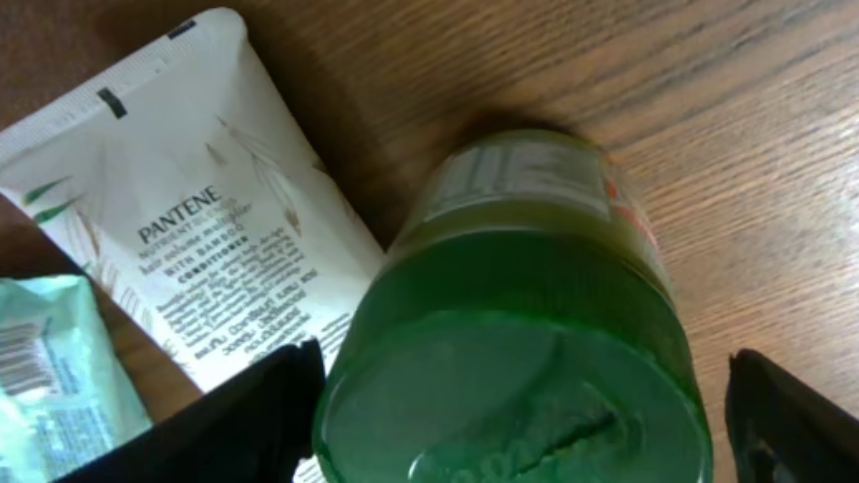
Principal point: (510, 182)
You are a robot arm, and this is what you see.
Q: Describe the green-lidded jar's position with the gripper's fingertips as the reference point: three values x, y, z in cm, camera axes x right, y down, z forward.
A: [0.0, -0.6, -1.7]
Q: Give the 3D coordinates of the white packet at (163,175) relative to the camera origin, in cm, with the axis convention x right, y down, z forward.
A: [-8.9, -0.2, 13.7]
